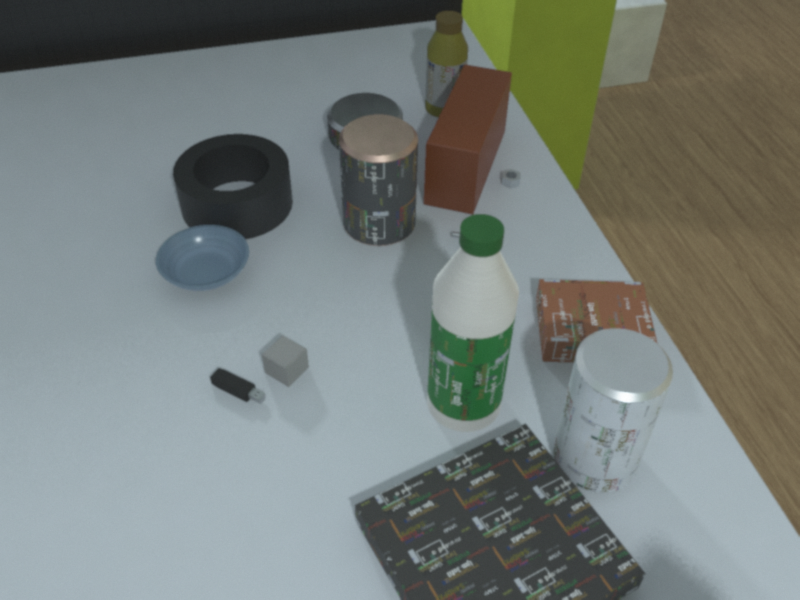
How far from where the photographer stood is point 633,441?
0.59 m

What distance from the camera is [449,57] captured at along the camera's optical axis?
3.074 ft

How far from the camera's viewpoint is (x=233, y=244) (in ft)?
2.69

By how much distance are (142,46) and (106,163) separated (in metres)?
0.26

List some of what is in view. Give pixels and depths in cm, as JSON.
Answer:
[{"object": "bowl", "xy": [202, 257], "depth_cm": 81.8}]

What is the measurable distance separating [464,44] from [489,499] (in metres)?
0.54

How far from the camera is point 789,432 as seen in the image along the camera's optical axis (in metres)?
1.65

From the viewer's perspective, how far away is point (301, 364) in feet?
2.34

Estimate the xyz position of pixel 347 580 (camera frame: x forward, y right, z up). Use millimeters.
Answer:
(595, -37, -198)

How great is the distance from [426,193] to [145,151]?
1.069ft

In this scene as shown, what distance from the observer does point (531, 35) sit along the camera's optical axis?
71.19 inches

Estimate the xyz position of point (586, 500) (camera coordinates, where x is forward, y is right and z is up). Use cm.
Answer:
(61.3, 13.6, -14.6)

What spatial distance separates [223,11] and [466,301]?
0.70 meters

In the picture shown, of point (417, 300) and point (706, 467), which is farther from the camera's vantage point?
point (417, 300)

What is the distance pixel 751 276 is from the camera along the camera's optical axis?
6.418 ft

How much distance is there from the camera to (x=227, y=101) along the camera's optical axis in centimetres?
101.5

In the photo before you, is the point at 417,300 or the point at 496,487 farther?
the point at 417,300

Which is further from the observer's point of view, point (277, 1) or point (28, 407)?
point (277, 1)
